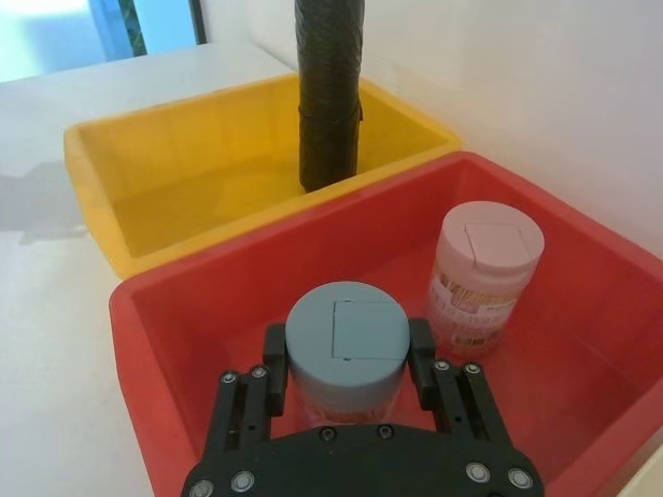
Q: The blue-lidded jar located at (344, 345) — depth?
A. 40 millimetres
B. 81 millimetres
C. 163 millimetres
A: C
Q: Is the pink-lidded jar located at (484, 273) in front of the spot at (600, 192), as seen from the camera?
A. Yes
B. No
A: A
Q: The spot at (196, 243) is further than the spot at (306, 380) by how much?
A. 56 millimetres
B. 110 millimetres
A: A
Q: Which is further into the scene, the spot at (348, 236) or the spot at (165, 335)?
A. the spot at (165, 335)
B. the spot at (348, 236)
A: B
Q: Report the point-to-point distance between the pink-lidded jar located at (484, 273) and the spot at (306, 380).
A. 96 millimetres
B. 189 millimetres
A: A
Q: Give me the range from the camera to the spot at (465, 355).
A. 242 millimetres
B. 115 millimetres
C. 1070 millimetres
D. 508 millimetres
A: A
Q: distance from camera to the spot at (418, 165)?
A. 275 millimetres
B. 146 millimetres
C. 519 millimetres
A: A
